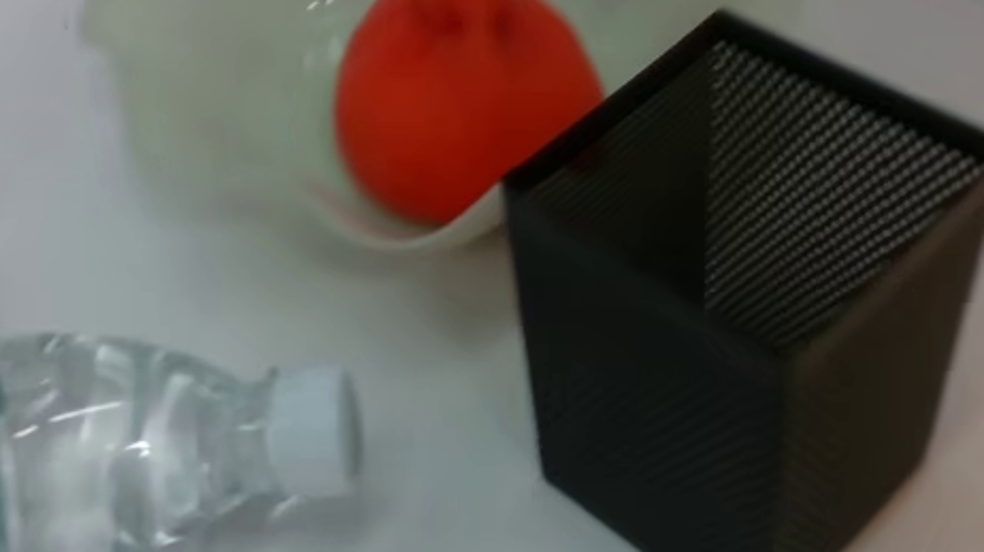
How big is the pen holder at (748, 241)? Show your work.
True size ≈ 12.4 cm
Opposite edges: (616, 531), (831, 64)
Size in the image = √((831 - 616)² + (531 - 64)²) = 514 px
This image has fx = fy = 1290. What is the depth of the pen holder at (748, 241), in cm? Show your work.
Depth = focal length × true size / size in the image = 1290 × 12.4 / 514 = 31.1 cm
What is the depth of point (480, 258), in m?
0.396
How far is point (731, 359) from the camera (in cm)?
23.6
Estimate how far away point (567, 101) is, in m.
0.382
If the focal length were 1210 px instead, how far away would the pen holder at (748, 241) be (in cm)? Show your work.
Depth = focal length × true size / size in the image = 1210 × 12.4 / 514 = 29.2 cm
